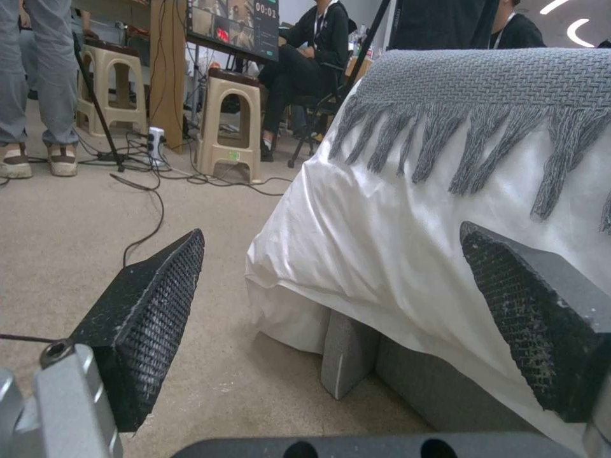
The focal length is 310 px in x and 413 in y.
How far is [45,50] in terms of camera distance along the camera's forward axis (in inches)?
53.23

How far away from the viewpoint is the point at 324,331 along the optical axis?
766 mm

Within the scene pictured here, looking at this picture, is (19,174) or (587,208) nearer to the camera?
(587,208)

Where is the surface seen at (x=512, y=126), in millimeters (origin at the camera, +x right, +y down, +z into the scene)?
(287, -105, 423)

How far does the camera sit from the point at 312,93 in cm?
309.6

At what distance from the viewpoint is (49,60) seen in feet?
4.48

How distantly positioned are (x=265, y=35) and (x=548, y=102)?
97.26 inches

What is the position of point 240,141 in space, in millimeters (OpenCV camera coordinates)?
(-515, -509, 2421)

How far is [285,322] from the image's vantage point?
741 millimetres

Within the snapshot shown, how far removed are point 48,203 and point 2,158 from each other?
33.3 centimetres

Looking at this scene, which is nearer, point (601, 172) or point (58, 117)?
point (601, 172)

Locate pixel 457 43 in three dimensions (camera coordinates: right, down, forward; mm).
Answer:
(611, -556, 1228)

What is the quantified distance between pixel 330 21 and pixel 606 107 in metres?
3.02

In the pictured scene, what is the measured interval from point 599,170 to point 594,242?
6.4 cm

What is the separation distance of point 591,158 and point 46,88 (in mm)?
1899

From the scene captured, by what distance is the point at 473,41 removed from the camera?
128.0 centimetres

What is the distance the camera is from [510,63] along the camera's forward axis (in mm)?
448

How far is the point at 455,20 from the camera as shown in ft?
3.96

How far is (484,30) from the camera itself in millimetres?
1274

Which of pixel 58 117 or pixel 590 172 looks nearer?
pixel 590 172

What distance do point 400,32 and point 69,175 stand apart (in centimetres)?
163.9
